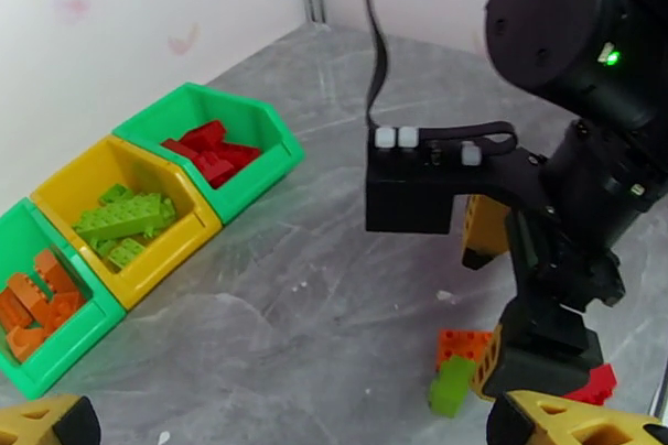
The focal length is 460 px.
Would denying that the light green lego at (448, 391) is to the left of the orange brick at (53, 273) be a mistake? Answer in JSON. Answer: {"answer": "no"}
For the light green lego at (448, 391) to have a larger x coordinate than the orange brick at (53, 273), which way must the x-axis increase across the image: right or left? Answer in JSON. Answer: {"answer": "right"}
